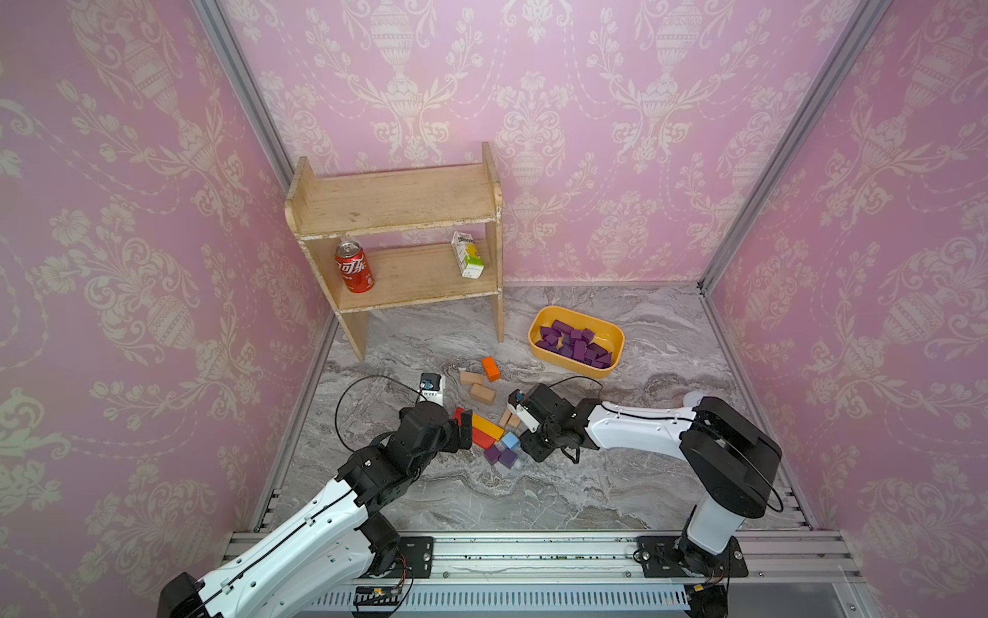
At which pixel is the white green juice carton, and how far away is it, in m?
(470, 264), 0.906 m
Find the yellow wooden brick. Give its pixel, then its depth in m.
(479, 423), 0.925 m
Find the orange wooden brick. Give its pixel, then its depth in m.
(492, 372), 1.001 m
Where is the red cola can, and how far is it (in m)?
(351, 261), 0.839 m
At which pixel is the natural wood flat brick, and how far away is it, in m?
(482, 393), 0.960 m
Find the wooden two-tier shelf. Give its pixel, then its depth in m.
(386, 239), 1.133 m
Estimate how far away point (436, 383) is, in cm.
68.3
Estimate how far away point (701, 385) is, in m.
0.998
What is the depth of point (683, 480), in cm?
85.1
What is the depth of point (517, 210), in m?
1.052
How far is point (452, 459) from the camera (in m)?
0.882
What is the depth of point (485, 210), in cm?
76.5
